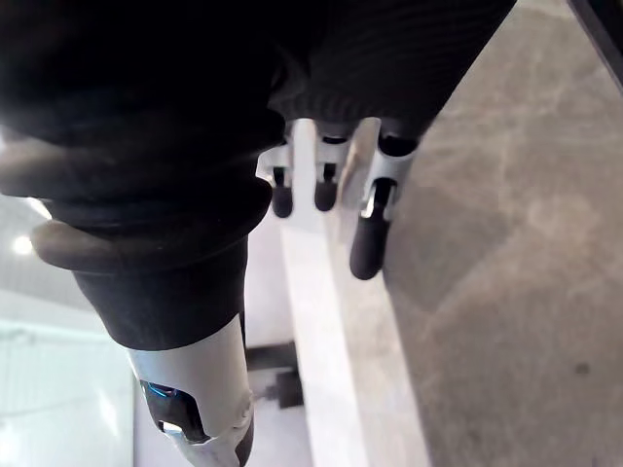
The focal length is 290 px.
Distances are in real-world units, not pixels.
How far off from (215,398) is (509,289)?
105 millimetres

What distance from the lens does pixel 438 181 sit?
0.433ft

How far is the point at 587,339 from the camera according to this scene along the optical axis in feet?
0.290

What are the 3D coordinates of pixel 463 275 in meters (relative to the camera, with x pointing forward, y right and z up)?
(0.116, 0.064, -0.012)

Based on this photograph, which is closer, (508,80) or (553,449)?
(553,449)

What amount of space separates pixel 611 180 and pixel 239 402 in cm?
14.7

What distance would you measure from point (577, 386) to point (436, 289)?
1.97 inches

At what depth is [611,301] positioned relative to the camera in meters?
0.089

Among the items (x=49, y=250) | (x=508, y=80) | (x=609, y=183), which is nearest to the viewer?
(x=49, y=250)

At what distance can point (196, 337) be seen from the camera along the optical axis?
0.227 feet

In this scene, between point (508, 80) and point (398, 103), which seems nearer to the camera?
point (398, 103)

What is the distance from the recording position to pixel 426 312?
11.8cm

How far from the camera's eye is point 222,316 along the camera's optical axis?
0.071 m

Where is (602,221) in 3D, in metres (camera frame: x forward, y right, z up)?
(0.098, 0.103, 0.008)

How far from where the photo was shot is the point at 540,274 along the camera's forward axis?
0.102 m

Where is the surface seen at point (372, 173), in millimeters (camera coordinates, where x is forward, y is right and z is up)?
(114, 27, 28)

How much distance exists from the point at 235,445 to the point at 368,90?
0.109 meters

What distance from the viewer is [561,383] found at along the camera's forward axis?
0.088m

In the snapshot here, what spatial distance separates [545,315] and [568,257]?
22 millimetres

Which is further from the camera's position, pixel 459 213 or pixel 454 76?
pixel 459 213

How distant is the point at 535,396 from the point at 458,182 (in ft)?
0.275

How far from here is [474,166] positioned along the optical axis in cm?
12.7

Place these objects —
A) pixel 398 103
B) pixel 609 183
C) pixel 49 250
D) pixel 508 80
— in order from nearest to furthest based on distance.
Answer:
pixel 49 250 → pixel 398 103 → pixel 609 183 → pixel 508 80
